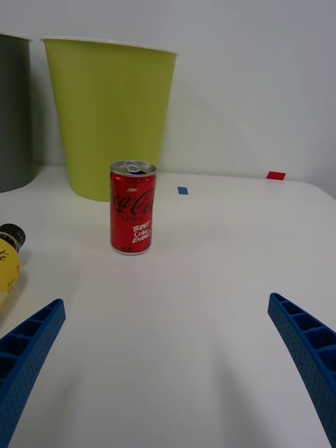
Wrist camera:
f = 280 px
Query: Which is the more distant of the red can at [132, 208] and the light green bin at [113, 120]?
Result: the light green bin
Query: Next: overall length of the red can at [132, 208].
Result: 11.2 cm
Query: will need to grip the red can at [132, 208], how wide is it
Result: 4.9 cm
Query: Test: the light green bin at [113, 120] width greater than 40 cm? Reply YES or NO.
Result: NO
